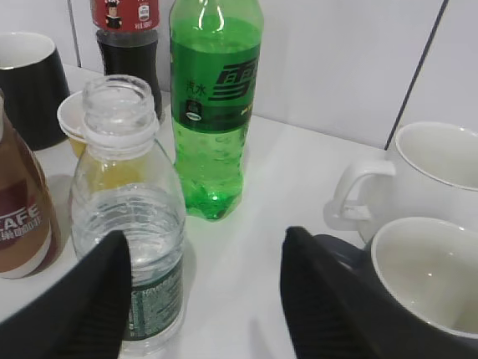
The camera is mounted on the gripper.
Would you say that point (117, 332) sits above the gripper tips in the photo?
No.
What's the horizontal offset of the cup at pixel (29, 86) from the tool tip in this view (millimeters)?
Left 153 mm.
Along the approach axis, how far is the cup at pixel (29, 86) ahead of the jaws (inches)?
Approx. 10.6 in.
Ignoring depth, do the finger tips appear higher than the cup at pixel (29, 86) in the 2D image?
No.
